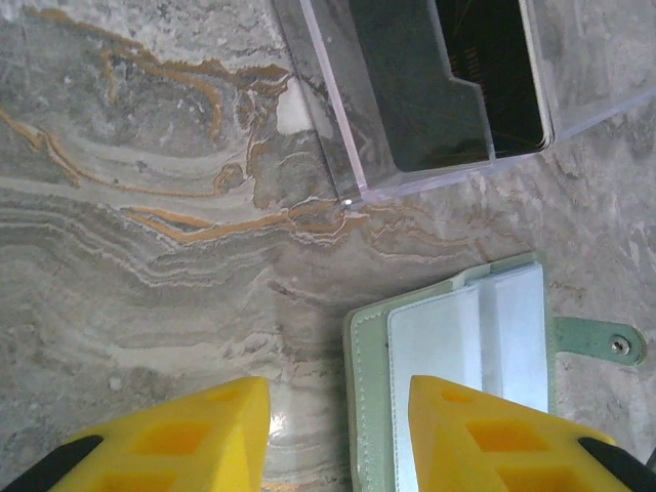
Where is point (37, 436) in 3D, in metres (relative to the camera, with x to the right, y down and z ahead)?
(-0.060, 0.039, 0.081)

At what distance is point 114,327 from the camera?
0.296ft

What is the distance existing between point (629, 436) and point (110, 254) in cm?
42.6

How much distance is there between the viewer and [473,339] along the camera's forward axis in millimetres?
163

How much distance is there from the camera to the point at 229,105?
0.109 m

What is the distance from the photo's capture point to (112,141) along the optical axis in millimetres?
90

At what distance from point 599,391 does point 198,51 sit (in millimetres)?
338

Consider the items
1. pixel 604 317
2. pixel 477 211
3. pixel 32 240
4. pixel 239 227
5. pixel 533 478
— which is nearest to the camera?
pixel 533 478

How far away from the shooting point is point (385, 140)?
14.7 cm

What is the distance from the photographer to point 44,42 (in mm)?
82

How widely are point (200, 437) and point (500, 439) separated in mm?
53

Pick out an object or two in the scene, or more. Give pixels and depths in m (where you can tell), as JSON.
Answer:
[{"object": "card holder", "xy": [451, 338], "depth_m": 0.154}, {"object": "marble table", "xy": [154, 256], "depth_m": 0.096}, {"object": "clear plastic box", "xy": [338, 124]}]

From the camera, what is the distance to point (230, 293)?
0.109 m

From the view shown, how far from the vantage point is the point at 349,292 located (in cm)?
13.6

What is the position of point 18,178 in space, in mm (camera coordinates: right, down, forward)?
(-63, -14, 79)

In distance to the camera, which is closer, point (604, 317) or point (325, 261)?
point (325, 261)

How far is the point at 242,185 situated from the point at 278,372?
0.055 meters

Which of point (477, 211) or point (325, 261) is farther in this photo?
point (477, 211)
